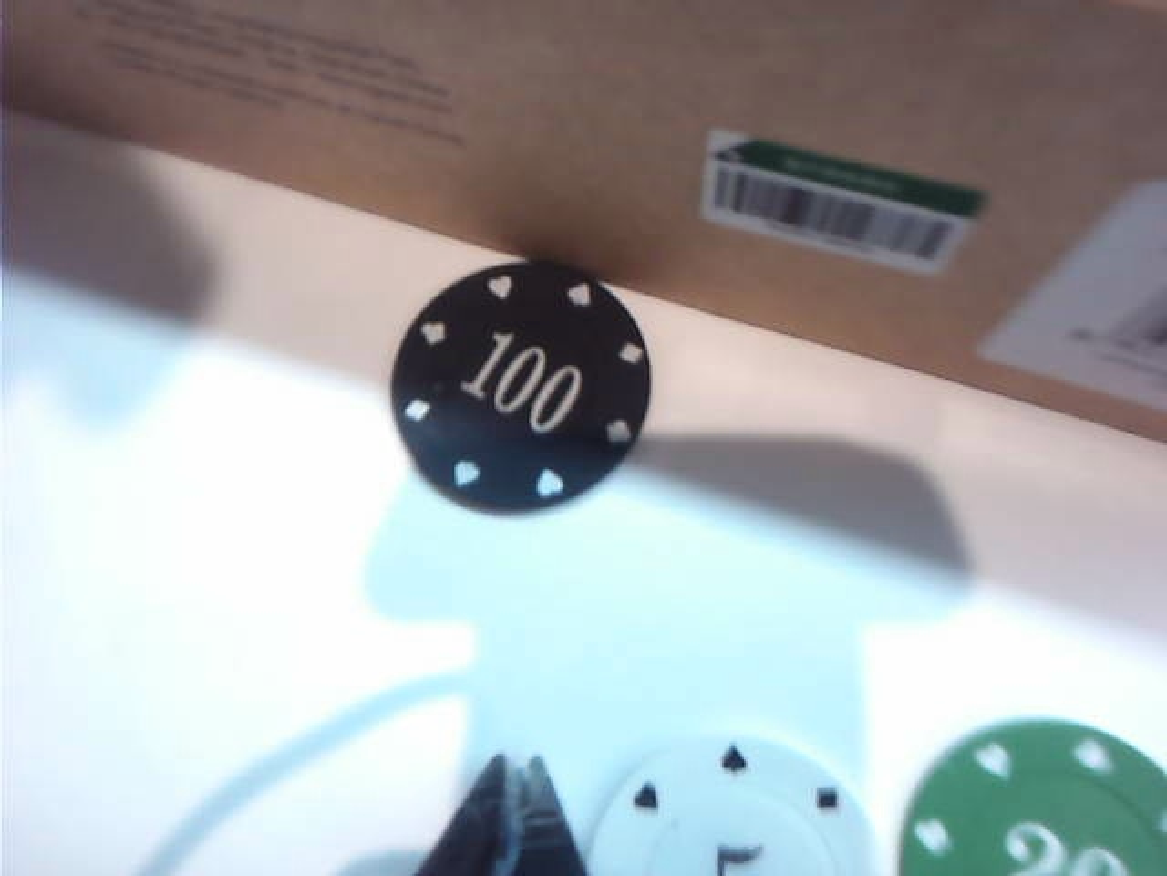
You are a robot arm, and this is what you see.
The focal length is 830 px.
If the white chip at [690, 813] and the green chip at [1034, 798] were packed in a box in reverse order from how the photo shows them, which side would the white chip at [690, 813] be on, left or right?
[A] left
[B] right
[B]
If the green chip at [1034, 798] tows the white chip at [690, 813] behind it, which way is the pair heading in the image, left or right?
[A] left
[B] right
[B]
